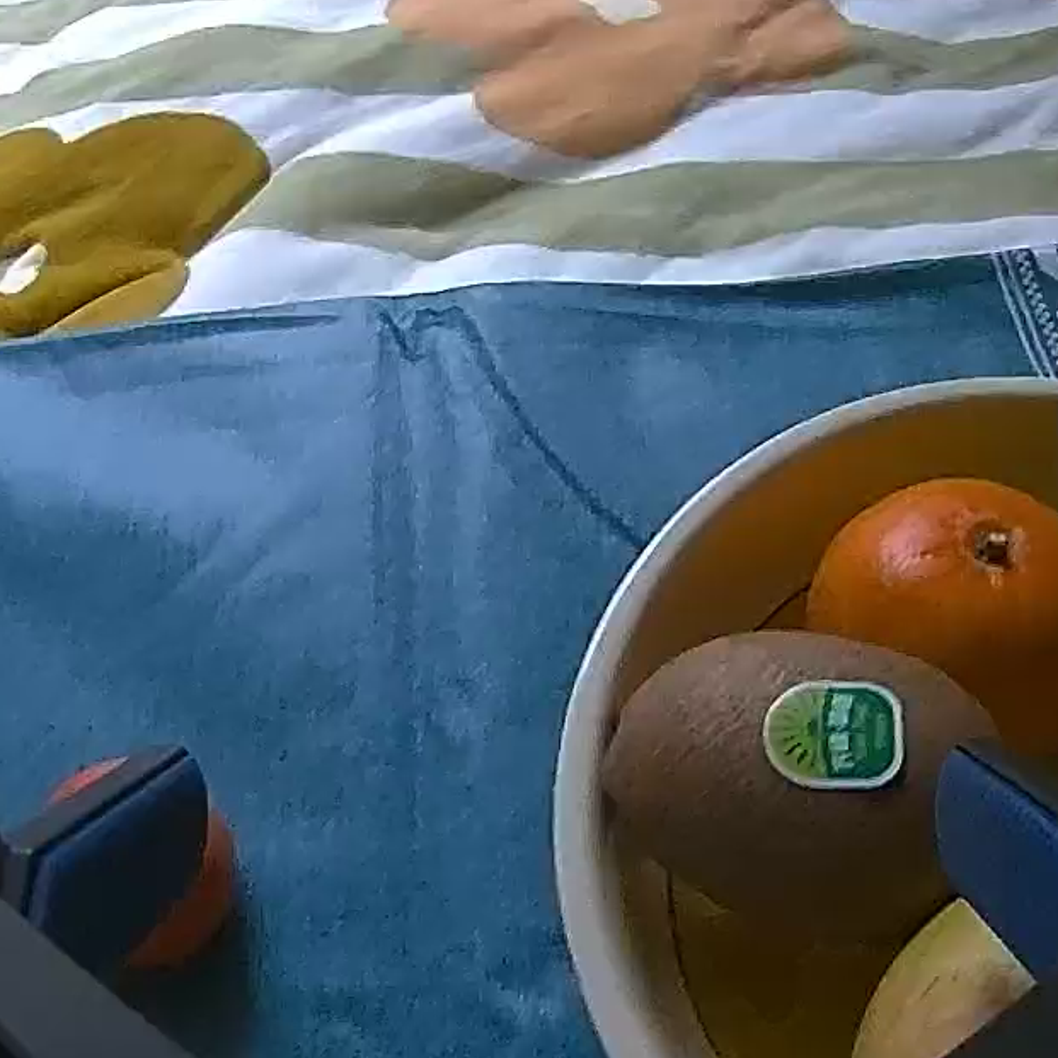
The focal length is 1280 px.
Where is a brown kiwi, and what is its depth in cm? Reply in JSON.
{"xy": [692, 786], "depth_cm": 18.9}
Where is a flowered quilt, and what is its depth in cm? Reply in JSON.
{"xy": [626, 17], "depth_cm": 76.7}
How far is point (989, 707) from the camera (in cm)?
20.9
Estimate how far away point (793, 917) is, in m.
0.18
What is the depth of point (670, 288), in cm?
33.7
